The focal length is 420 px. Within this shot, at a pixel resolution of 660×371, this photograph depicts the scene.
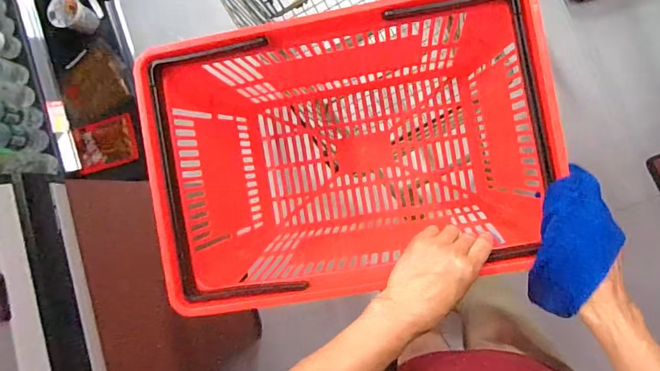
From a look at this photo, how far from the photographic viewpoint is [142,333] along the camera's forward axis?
3.494 feet

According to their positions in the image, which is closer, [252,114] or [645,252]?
[252,114]

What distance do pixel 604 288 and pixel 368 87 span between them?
449 mm

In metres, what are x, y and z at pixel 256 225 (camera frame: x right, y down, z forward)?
(-0.119, 0.064, 0.715)

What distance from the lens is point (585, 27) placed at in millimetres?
1224

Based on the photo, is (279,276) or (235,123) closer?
(279,276)

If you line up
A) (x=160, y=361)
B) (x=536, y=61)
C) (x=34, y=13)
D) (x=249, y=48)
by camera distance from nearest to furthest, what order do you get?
1. (x=536, y=61)
2. (x=249, y=48)
3. (x=160, y=361)
4. (x=34, y=13)

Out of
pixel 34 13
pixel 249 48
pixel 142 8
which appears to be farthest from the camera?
pixel 142 8

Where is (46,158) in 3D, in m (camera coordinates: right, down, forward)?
(-0.748, -0.076, 1.174)

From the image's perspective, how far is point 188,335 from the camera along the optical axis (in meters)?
1.188

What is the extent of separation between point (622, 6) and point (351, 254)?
1.187 meters

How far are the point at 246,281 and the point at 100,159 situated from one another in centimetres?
122.3

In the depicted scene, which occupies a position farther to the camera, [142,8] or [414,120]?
[142,8]

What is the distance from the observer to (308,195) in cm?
74.3

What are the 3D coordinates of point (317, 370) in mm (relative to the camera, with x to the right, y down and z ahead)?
(-10, 176, 421)

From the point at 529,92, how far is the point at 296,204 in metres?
0.428

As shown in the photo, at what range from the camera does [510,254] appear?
0.480m

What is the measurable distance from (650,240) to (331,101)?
109.8cm

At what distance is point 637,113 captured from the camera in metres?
1.187

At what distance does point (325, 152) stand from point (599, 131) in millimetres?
1006

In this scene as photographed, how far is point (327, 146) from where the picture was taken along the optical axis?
0.733 m

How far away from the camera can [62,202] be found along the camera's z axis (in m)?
0.833

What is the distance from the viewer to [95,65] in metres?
1.543
